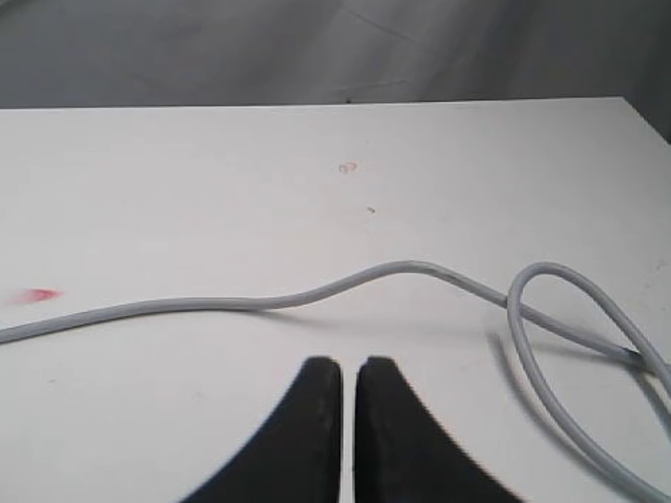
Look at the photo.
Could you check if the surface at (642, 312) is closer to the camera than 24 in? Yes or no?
yes
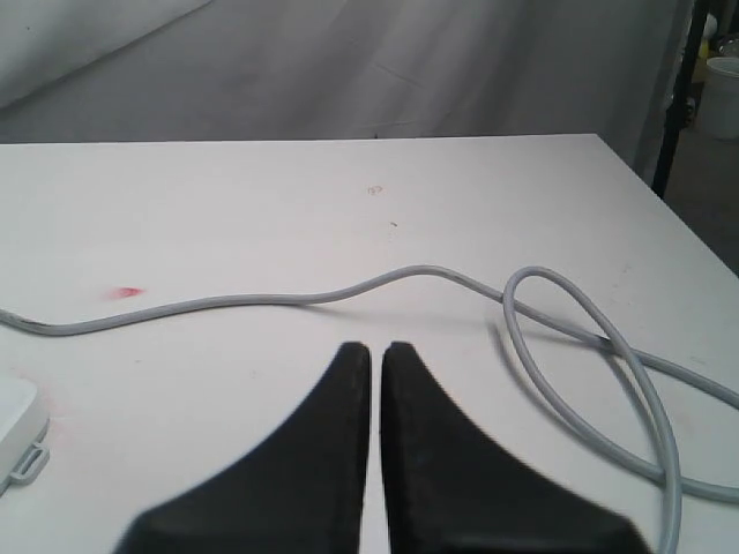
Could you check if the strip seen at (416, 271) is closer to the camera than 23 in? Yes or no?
yes
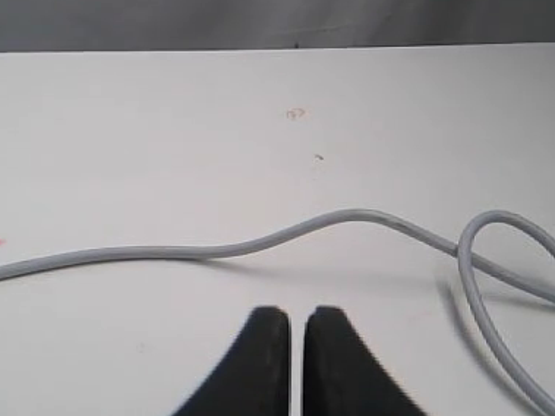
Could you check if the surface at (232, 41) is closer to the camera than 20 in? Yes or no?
no
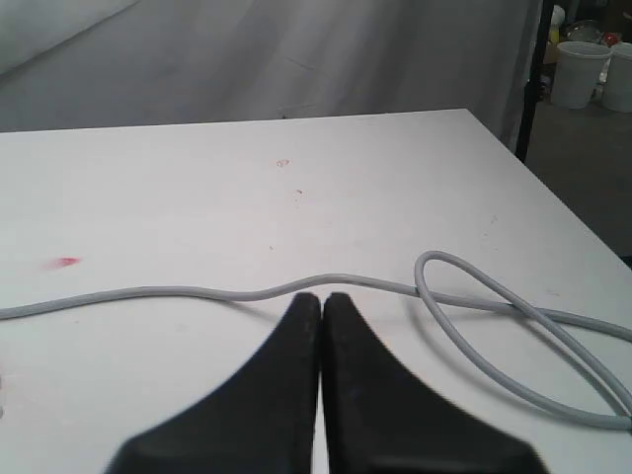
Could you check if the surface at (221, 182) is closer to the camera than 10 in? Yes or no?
no
